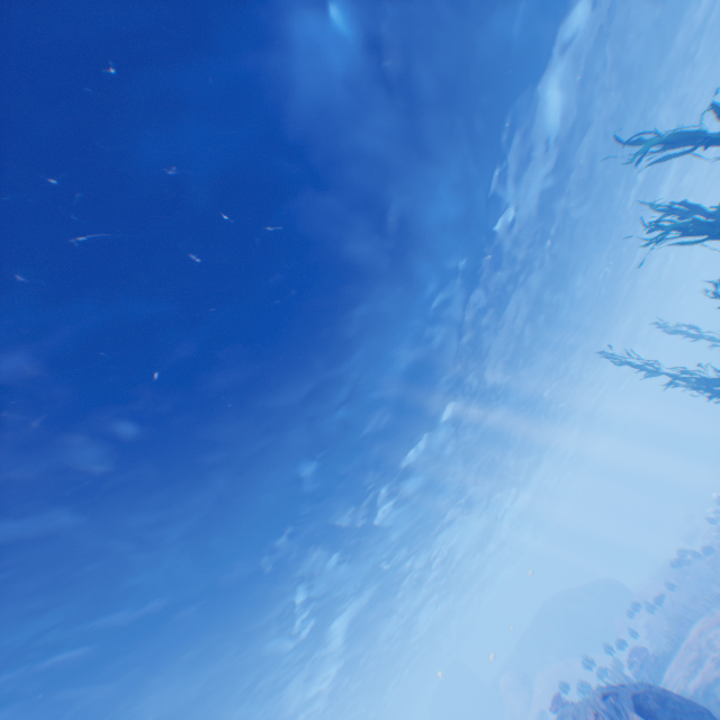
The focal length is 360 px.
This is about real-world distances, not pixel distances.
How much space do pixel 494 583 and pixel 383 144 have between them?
60636mm

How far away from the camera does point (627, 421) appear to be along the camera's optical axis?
242 ft

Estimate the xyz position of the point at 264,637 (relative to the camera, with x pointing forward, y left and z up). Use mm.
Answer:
(15984, 4221, -12313)

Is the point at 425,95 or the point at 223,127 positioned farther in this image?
the point at 425,95

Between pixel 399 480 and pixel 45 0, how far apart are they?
18.1 meters

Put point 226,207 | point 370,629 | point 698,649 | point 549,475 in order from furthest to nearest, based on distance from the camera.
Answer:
point 549,475, point 370,629, point 698,649, point 226,207

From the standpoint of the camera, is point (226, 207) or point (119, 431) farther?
point (119, 431)

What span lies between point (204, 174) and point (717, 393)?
613 inches

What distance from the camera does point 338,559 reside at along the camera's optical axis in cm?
1731

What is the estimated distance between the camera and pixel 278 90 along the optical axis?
278 inches

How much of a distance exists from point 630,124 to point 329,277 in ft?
60.2

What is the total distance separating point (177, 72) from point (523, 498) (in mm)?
44580

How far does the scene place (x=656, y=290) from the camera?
124 ft

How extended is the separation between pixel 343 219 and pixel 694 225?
751cm

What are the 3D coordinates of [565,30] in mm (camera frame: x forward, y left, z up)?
(11625, -6630, 10626)

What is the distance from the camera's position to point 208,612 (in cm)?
1267

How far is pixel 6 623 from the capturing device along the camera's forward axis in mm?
8148

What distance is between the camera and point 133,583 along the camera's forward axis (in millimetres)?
9977

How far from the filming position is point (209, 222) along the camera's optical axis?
729cm

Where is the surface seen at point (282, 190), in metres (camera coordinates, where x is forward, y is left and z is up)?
(7.96, 1.70, 3.75)

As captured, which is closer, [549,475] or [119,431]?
[119,431]

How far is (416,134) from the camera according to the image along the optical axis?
9.62 m

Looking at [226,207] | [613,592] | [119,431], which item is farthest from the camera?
[613,592]
